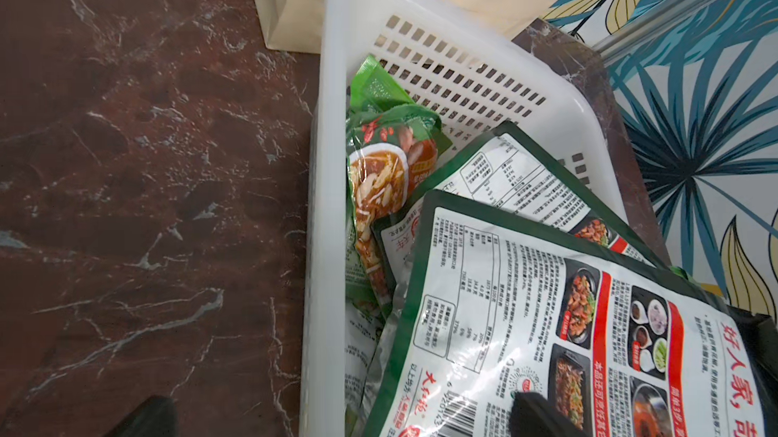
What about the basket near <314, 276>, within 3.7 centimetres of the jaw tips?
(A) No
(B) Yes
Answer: A
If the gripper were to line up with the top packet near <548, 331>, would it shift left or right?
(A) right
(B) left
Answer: A
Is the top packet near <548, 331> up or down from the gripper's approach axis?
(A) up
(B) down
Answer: B
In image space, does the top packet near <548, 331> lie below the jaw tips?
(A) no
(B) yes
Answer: A
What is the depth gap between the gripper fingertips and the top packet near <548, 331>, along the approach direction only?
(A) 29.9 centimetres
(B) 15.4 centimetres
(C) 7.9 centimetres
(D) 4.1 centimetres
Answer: C
